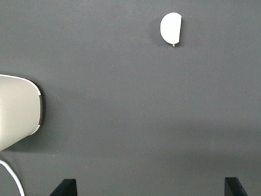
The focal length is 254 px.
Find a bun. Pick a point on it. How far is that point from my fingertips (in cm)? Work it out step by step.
Where the fingertips would meet: pixel (152, 194), depth: about 16.4 cm
Bun: pixel (171, 28), depth: about 52.8 cm
Ahead = object depth - fingertip depth = 52.8 - 16.4 = 36.4 cm
Right of the fingertips: about 1.9 cm
Down from the fingertips: about -20.8 cm
Straight-line distance = sqrt(ahead^2 + right^2 + down^2) = sqrt(36.4^2 + 1.9^2 + (-20.8)^2) = 42.0 cm
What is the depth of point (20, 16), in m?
0.553
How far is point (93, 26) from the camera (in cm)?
55.7
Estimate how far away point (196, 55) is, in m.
0.568
